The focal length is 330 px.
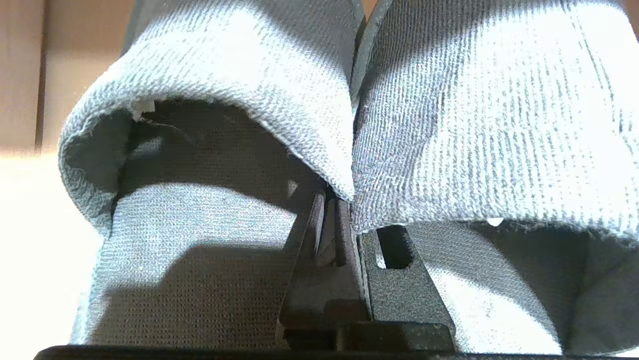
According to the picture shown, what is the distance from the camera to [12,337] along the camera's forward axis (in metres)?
0.411

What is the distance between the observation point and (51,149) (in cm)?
43.2

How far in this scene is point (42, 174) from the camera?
43.2cm

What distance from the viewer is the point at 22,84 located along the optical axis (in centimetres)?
36.5

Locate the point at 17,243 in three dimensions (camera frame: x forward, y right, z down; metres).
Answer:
(0.422, -0.400, 0.081)

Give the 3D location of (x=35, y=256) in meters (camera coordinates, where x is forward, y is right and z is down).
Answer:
(0.423, -0.377, 0.098)

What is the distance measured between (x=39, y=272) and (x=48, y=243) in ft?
0.125

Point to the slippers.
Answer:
(279, 100)

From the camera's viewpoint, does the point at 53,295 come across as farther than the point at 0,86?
Yes

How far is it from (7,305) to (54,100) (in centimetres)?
26.9

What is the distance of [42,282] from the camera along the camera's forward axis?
1.383ft

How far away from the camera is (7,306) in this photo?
41.3 cm

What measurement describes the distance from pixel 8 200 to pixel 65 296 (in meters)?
0.146

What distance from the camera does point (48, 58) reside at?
40.7 cm

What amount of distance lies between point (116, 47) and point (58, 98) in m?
0.104

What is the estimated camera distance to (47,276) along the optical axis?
423mm
